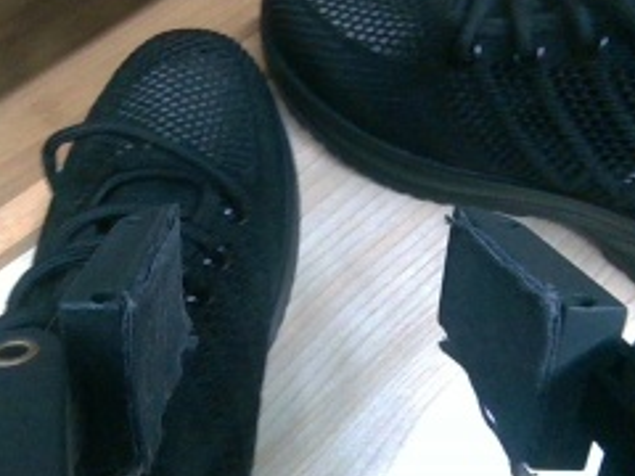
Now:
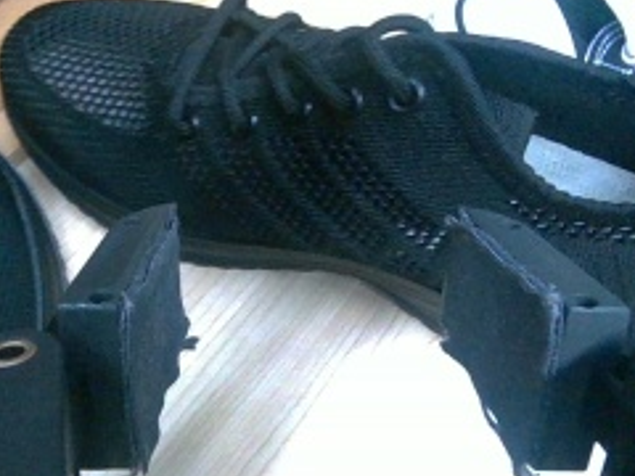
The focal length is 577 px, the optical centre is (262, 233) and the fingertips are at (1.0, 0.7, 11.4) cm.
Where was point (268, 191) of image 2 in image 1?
[535, 120]
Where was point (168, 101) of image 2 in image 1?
[455, 30]
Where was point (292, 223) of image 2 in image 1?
[556, 160]
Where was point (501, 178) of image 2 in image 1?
out of view
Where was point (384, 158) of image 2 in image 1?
out of view
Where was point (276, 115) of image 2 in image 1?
[567, 46]
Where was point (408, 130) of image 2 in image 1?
out of view
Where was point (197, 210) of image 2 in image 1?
[450, 136]
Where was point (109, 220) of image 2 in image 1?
[338, 143]
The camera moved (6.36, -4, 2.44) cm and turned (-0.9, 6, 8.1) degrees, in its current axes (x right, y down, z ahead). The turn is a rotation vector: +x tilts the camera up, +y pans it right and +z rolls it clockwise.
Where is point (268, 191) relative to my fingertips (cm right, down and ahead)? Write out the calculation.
In image 1: (535, 120)
Lens distortion: small
Corrected for the turn = (535, 120) rotated by (0.9, -6, -8.1) degrees = (447, 84)
Parallax in x = 447 - 268 = 179 px
Pixels from centre = 447 - 262 = 185 px
Depth = (focal length · move right - pixels from centre · move ahead) / parallax = (577 · 6.36 - 185 · 2.44) / 179 = (3669.72 - 451.4) / 179 = 3218.32 / 179 = 18.0 cm
Right of the camera = (x - centre x) · depth / focal length = (268 - 262) · 18.0 / 577 = 0.2 cm
Down from the camera = (y - centre y) · depth / focal length = (191 - 233) · 18.0 / 577 = -1.3 cm
From the fingertips = (right, down, depth) - fingertips = (0.2, -1.3, 18.0) - (1.0, 0.7, 11.4) = (-0.8, -2.0, 6.6) cm
Would the fingertips close on that exact spot? no
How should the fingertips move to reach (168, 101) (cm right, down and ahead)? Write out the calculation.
In image 1: (455, 30)
Lens distortion: small
Corrected for the turn = (455, 30) rotated by (0.9, -6, -8.1) degrees = (361, 5)
Parallax in x = 361 - 168 = 193 px
Pixels from centre = 361 - 262 = 99 px
Depth = (focal length · move right - pixels from centre · move ahead) / parallax = (577 · 6.36 - 99 · 2.44) / 193 = (3669.72 - 241.56) / 193 = 3428.16 / 193 = 17.8 cm
Right of the camera = (x - centre x) · depth / focal length = (168 - 262) · 17.8 / 577 = -2.9 cm
Down from the camera = (y - centre y) · depth / focal length = (101 - 233) · 17.8 / 577 = -4.1 cm
From the fingertips = (right, down, depth) - fingertips = (-2.9, -4.1, 17.8) - (1.0, 0.7, 11.4) = (-3.9, -4.8, 6.4) cm
Would the fingertips close on that exact spot? no
